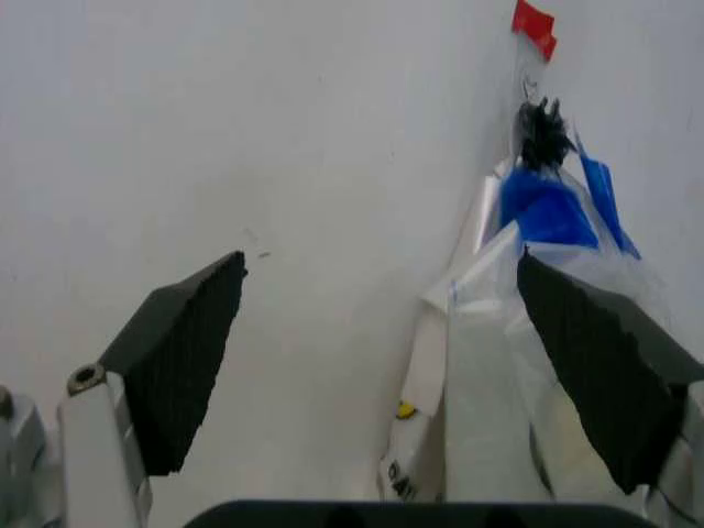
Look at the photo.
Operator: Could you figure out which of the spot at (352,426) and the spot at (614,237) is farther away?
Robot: The spot at (352,426)
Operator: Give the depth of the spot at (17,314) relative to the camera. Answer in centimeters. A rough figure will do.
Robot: 30 centimeters
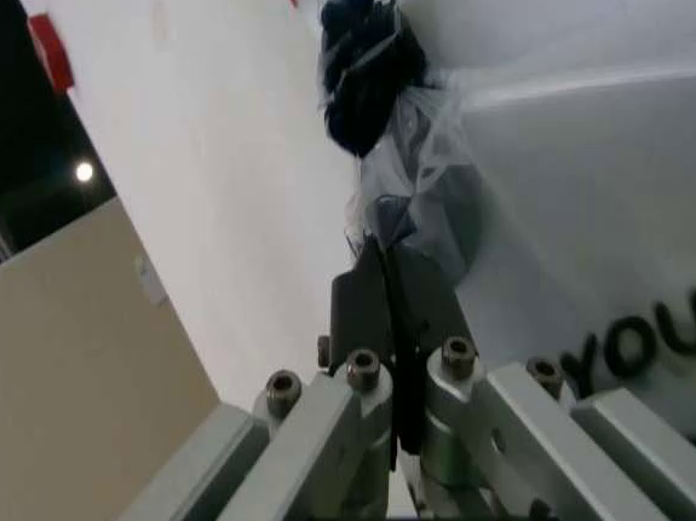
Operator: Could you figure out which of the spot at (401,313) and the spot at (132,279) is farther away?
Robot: The spot at (132,279)
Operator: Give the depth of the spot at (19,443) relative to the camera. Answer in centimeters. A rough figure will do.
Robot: 181 centimeters
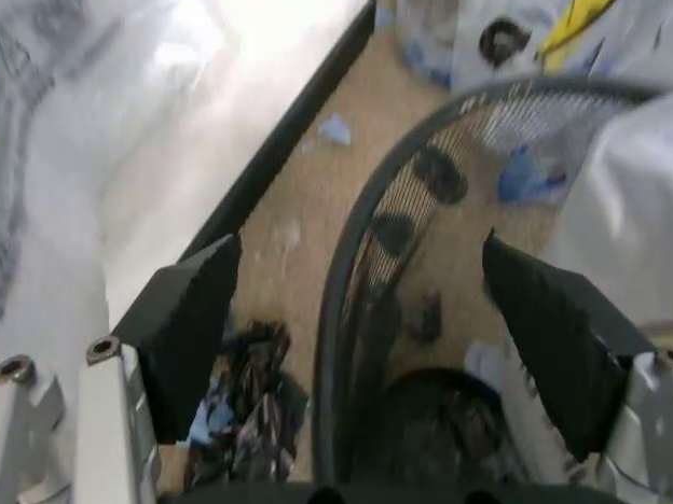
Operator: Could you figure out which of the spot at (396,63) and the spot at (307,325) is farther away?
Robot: The spot at (396,63)
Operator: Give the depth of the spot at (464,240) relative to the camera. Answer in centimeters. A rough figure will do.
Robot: 45 centimeters
